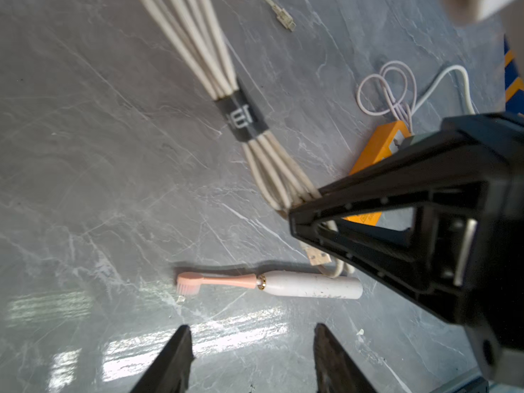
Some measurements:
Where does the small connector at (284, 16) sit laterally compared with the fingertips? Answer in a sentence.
I'd say 3.5 cm to the right.
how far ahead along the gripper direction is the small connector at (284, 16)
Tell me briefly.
27.3 cm more.
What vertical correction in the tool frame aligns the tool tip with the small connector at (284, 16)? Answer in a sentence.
Jog 14.2 cm up.
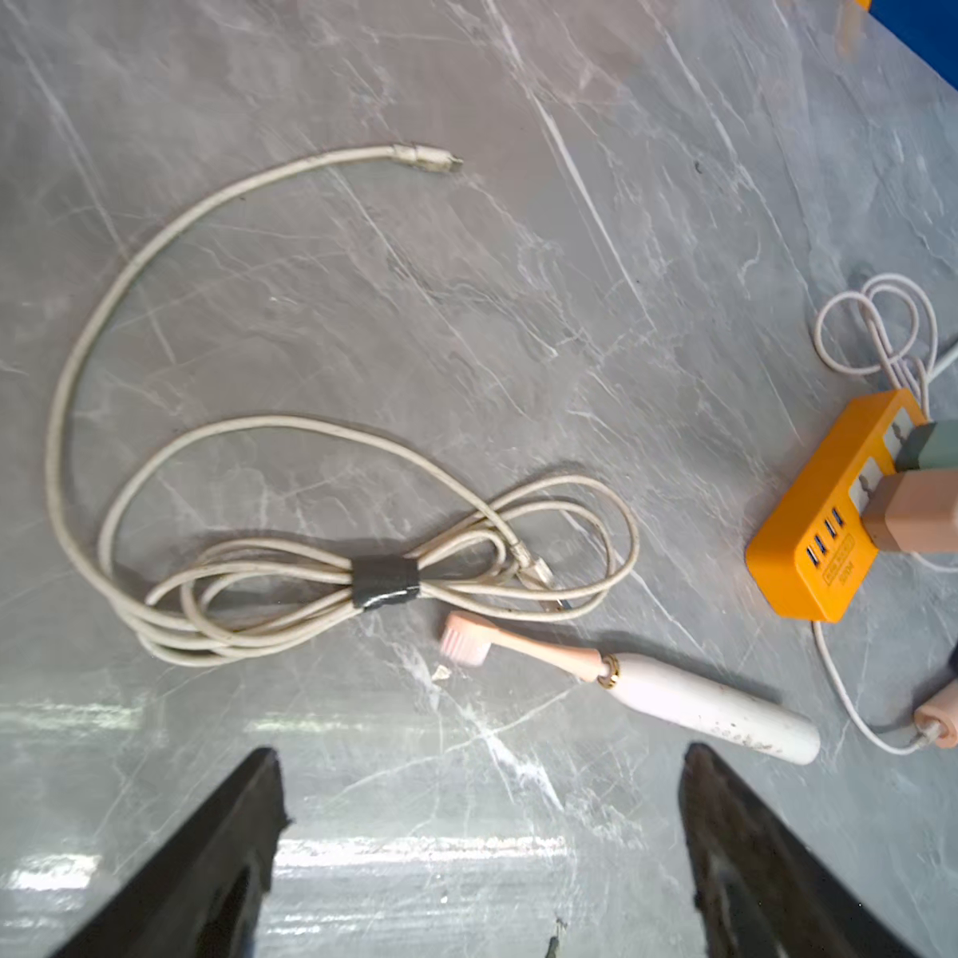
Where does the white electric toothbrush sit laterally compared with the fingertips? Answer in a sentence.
I'd say 8.1 cm to the right.
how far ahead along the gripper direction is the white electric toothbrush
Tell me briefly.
11.6 cm more.
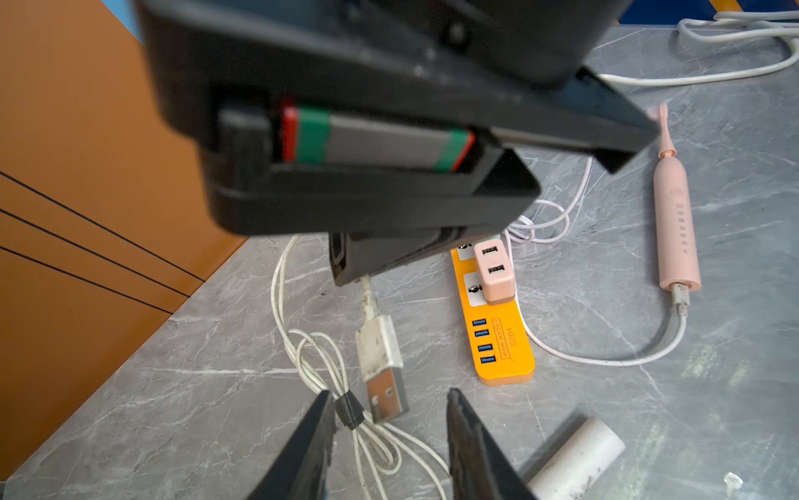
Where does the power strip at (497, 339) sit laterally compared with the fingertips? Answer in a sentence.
I'd say 9.5 cm to the right.
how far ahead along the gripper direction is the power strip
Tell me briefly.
12.4 cm more.
